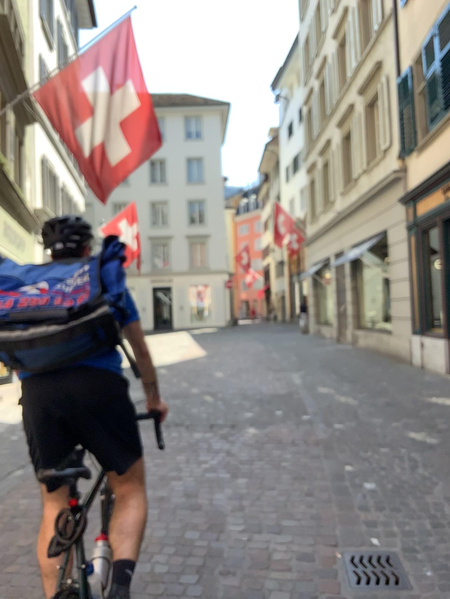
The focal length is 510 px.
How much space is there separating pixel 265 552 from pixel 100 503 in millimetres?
1640

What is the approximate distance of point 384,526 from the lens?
126 inches

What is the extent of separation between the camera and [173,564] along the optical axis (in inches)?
111

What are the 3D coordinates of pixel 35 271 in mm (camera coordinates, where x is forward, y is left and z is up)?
(1896, 714, 99)

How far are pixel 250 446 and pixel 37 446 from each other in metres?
3.38

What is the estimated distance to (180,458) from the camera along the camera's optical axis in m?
4.56

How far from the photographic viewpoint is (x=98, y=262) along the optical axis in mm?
1792

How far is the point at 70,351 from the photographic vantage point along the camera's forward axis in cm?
162

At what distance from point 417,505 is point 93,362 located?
9.15ft

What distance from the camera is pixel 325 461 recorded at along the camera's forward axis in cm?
441

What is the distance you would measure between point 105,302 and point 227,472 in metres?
2.86

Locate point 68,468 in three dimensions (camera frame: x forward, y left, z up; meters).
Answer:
(1.62, 0.51, -0.55)

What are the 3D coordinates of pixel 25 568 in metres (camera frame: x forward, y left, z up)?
(2.83, 1.12, -1.52)

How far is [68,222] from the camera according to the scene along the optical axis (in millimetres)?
2188

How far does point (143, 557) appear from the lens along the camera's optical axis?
289 cm

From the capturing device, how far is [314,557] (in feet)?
9.41
